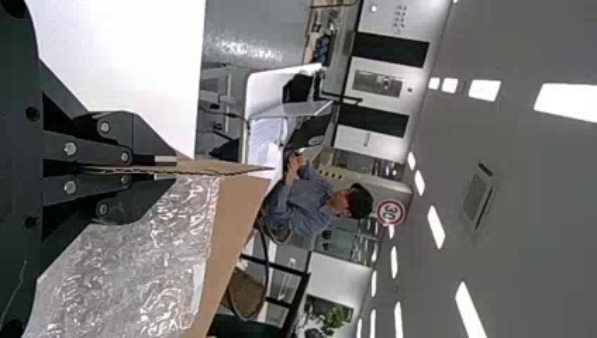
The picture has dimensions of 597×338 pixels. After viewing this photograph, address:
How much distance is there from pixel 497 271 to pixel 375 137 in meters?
6.79

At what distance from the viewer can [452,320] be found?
3921 mm

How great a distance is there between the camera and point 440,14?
849.5 cm

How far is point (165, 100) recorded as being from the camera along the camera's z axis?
46.7 centimetres

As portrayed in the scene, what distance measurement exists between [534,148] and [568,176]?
61.4cm

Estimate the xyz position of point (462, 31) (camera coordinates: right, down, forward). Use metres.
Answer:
(3.557, -2.962, 6.583)

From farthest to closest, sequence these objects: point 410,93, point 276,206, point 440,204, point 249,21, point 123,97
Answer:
point 410,93
point 440,204
point 249,21
point 276,206
point 123,97

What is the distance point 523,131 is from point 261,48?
9.572ft

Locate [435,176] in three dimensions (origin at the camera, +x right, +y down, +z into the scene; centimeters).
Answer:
(277.3, 18.8, 617.1)

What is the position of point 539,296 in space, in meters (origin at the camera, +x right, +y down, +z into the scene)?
(1.965, 1.054, 2.464)

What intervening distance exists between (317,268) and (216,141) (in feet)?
29.08

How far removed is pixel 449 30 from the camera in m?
7.81

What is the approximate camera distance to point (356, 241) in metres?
10.20

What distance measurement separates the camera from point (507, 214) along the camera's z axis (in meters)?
3.22

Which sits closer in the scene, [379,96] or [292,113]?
[292,113]

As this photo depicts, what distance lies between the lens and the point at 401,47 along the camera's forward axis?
8957mm

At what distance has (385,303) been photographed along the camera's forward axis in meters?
8.10

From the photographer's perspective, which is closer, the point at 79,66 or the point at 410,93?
the point at 79,66

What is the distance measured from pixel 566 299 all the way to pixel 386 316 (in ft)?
20.15

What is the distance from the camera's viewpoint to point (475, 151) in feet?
14.71

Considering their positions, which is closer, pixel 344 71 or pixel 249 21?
pixel 249 21

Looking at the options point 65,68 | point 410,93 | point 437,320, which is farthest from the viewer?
point 410,93

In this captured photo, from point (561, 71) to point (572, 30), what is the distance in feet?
1.26
